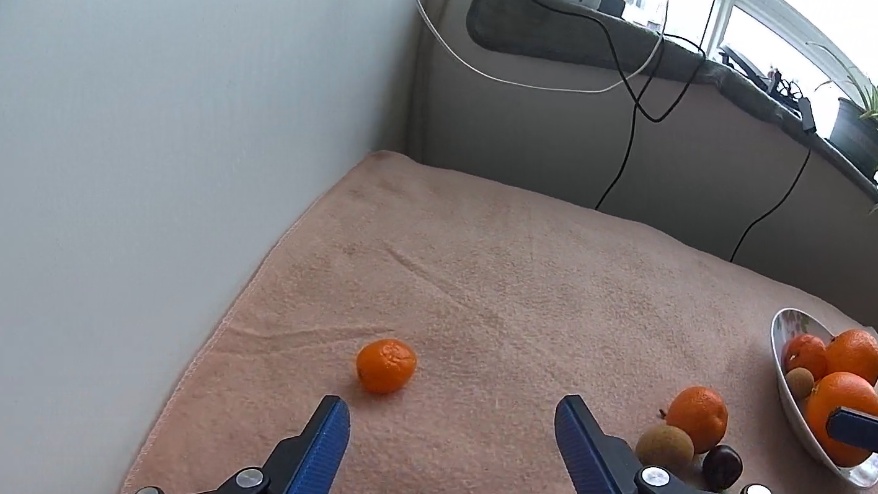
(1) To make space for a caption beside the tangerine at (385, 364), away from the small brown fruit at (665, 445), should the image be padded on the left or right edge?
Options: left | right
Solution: left
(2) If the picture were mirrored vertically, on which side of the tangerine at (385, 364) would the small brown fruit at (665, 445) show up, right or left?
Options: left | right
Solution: right
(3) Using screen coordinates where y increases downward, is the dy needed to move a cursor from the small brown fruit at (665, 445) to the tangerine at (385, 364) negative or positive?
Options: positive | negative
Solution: negative
